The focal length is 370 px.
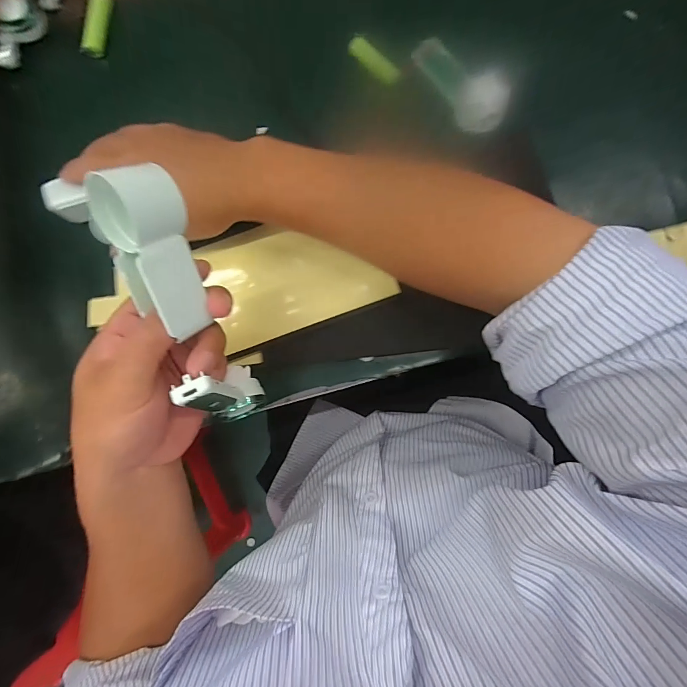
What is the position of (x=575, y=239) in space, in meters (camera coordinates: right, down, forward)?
(0.130, -0.058, 0.210)

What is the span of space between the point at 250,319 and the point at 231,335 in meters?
0.022

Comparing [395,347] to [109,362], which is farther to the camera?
[395,347]

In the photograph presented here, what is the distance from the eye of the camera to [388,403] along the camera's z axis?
0.514m

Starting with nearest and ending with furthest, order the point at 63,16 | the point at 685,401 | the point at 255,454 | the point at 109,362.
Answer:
the point at 685,401
the point at 109,362
the point at 63,16
the point at 255,454

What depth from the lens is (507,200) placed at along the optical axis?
234 mm

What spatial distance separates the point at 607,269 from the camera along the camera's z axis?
18.8cm

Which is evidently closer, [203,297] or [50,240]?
[203,297]

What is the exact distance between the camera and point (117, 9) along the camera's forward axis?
1.150 ft

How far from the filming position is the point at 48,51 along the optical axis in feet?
1.165

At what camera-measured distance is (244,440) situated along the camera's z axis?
41.18 inches

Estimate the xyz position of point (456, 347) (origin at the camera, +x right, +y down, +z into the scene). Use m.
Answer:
(0.103, 0.004, 0.342)

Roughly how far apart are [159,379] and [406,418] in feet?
0.912

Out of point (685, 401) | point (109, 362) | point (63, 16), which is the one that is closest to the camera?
point (685, 401)

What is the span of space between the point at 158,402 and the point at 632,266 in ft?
0.875

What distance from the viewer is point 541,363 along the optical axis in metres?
0.206

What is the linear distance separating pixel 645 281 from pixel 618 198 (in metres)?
0.200

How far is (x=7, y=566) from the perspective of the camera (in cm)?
48.4

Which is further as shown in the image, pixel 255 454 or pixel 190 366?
pixel 255 454

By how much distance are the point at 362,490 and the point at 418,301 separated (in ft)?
0.572

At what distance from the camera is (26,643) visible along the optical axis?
0.514 m

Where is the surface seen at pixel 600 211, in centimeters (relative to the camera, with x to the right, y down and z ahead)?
(22.8, -11.7, 33.3)

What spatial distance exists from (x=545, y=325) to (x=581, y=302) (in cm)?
1.9
